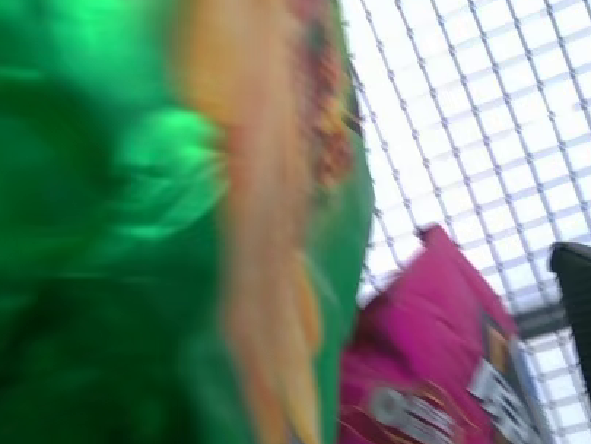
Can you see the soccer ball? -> No
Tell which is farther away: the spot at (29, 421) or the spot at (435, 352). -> The spot at (435, 352)
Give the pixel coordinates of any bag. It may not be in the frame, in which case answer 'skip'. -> (72, 238)
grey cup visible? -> No
